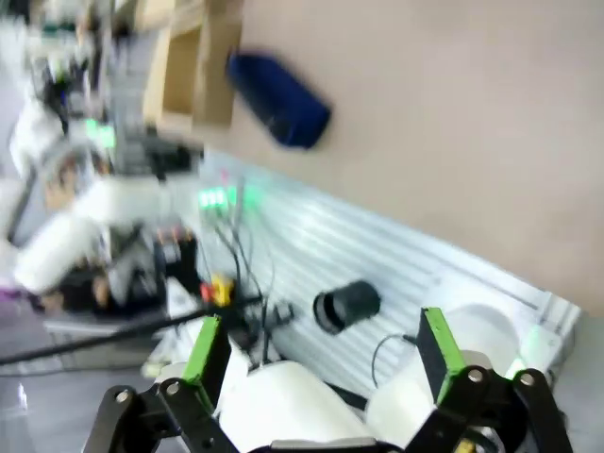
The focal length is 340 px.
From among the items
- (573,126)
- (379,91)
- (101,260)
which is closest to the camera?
(573,126)

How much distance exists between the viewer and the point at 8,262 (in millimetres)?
593

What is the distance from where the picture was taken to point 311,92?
47.5 cm

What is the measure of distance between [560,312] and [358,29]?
47.9 cm

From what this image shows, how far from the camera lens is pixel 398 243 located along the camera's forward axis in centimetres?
57.4

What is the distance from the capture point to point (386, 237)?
1.942ft

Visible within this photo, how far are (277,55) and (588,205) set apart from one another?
506 mm

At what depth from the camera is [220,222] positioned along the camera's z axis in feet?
3.11

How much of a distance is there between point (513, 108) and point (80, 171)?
342.5 centimetres

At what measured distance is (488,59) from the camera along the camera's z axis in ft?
0.95

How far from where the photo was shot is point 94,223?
73.0 centimetres

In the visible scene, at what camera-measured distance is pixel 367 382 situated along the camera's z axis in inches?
26.11

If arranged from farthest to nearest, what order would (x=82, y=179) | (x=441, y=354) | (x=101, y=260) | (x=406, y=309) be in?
(x=82, y=179), (x=101, y=260), (x=406, y=309), (x=441, y=354)

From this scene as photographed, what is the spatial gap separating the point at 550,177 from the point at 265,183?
656 millimetres

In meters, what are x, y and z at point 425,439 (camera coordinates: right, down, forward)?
(0.030, 0.050, 0.070)

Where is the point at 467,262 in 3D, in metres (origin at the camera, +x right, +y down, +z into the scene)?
(0.250, 0.042, 0.478)

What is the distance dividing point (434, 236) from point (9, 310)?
4.89 metres

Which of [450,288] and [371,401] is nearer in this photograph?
[371,401]

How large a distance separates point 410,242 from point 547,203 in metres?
0.29

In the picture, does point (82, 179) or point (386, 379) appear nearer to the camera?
point (386, 379)

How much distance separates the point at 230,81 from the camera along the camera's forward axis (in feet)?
1.59

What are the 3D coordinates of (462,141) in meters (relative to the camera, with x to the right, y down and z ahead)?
(0.173, -0.101, 0.332)
